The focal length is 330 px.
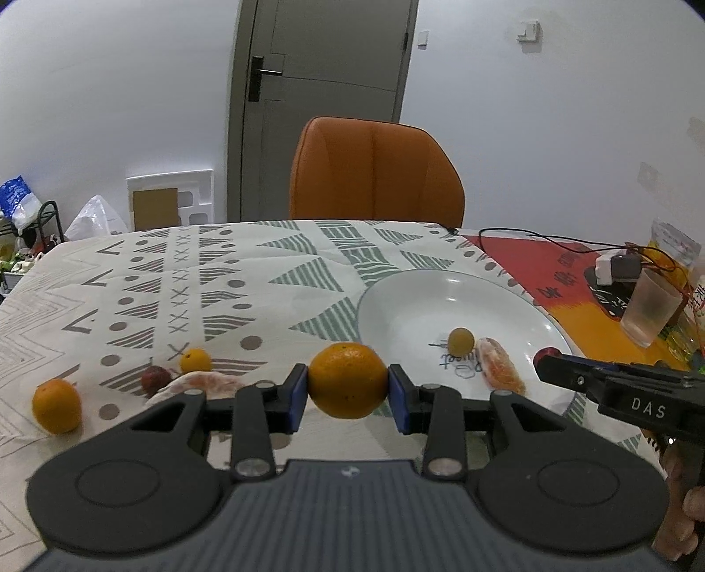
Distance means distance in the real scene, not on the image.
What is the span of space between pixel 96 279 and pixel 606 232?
43.23 inches

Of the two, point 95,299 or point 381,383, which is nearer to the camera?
point 381,383

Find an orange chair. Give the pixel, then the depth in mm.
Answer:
(375, 176), 801 mm

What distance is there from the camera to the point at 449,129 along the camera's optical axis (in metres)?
1.27

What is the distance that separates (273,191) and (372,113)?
68.2 centimetres

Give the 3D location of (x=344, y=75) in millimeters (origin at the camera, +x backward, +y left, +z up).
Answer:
(-1411, 27, 1122)

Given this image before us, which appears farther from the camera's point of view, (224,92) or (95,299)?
(224,92)

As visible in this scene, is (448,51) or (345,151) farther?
(448,51)

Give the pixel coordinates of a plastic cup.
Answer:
(651, 308)

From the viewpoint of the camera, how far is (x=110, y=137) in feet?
3.84

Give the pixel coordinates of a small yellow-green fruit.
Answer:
(461, 341)

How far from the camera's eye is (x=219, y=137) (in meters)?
1.40

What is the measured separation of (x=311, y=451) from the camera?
0.20 m

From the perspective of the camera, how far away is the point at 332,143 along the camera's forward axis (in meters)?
0.70

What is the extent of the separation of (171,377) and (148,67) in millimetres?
1648

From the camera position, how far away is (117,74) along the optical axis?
1004 mm

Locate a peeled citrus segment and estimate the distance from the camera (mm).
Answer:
(502, 372), 251 mm

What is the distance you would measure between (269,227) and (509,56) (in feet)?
3.60

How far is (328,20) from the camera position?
120.7cm

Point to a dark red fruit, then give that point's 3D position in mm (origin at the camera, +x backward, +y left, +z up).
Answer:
[155,379], at (-203, 141, -63)

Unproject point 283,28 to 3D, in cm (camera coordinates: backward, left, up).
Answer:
(-117.4, 31.9, 128.8)

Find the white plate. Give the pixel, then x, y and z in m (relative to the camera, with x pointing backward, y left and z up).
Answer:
(410, 299), at (-0.325, -0.061, -0.006)

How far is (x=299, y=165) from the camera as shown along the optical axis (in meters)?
0.65
